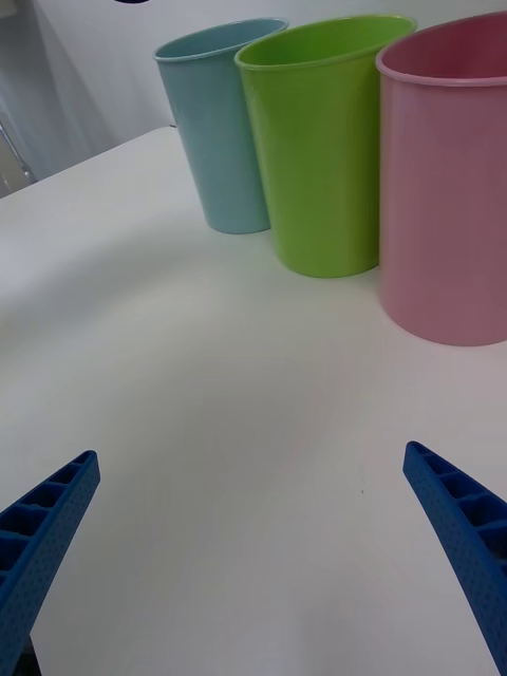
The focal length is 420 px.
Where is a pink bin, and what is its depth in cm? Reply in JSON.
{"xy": [449, 191], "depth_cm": 29.3}
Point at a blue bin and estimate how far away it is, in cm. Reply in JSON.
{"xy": [227, 127], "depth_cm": 48.4}
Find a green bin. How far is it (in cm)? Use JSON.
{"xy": [323, 148], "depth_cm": 38.1}
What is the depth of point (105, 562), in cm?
29.8
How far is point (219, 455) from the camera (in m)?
0.34
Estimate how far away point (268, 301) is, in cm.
48.2
